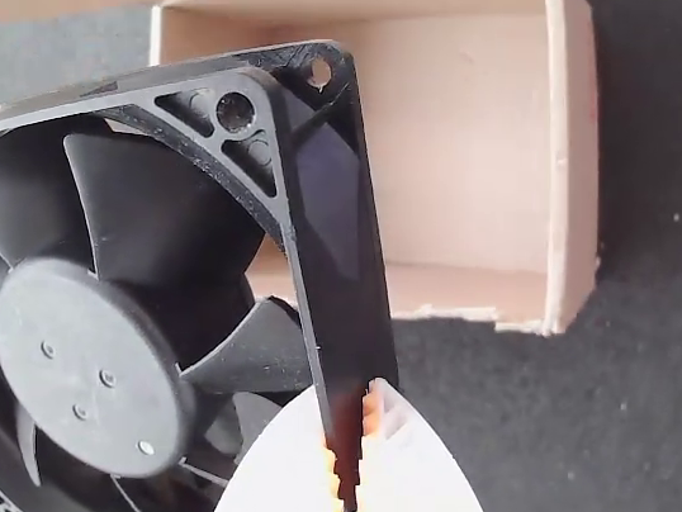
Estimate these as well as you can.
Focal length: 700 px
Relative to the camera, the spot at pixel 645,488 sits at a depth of 0.290 m.
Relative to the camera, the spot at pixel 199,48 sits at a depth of 0.303 m.
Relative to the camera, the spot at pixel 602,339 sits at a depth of 0.295 m.
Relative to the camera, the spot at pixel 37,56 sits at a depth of 0.461 m.
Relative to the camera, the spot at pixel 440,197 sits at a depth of 0.325 m.
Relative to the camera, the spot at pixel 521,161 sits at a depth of 0.304 m.
